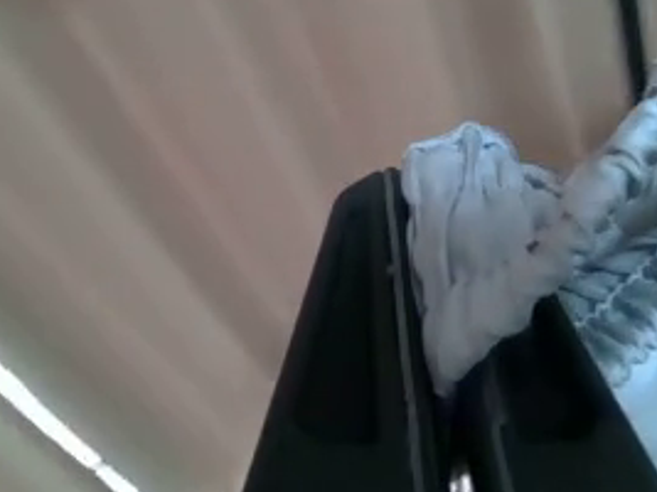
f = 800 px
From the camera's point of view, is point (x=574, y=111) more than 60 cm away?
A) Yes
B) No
A
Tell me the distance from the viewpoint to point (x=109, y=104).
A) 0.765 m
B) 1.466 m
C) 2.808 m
A
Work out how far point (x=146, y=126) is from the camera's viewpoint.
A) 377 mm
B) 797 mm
B
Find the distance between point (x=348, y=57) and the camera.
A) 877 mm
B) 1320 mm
A
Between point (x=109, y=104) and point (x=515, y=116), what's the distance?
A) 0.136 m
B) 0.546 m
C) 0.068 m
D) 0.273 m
B
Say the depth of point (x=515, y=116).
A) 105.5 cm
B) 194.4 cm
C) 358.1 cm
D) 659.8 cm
A
